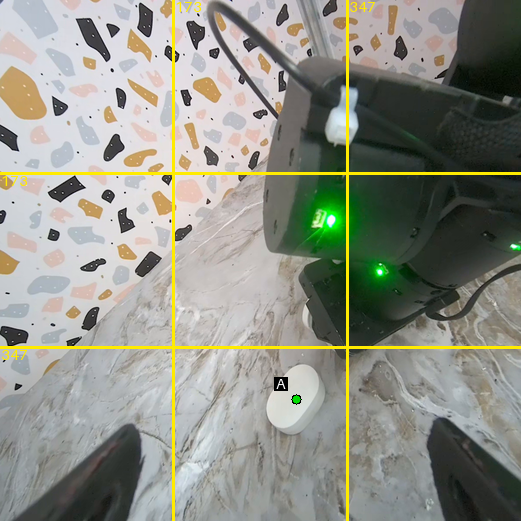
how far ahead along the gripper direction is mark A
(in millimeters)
128
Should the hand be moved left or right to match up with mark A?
right
